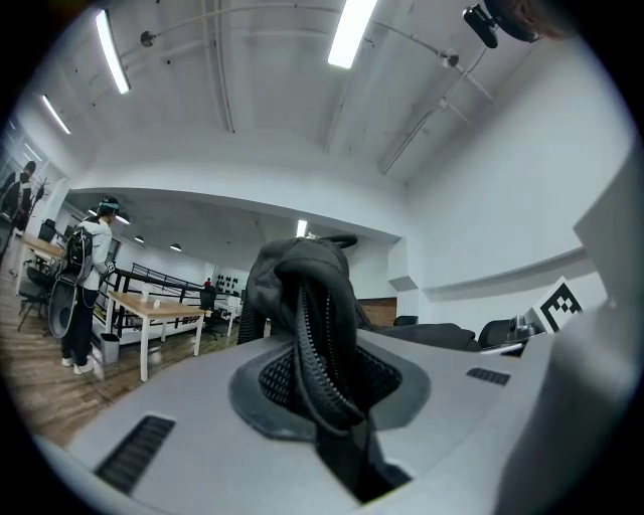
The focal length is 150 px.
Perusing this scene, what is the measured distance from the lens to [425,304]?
145.1 cm

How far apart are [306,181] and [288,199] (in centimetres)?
34.3

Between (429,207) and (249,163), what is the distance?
7.455 ft

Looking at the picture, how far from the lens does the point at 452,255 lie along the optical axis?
46.51 inches

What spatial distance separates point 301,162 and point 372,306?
265.4 centimetres

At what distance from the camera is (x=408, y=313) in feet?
5.172

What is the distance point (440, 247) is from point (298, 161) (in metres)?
1.948

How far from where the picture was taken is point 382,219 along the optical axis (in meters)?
1.770

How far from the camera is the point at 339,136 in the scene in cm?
160.5

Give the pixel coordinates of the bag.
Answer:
(318,341)

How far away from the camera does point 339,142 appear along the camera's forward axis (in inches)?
66.62

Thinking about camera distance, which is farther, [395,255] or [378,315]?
[378,315]

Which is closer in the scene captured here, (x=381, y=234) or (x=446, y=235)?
(x=446, y=235)

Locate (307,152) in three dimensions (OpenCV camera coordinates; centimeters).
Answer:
(-19.9, -139.5, 181.5)

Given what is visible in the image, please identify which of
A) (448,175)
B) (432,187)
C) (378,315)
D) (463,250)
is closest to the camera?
(463,250)

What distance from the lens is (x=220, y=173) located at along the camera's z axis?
1.501 metres

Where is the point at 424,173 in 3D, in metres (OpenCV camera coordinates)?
(1.379, -1.108, 1.675)

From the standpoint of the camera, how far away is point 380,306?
2.461 meters
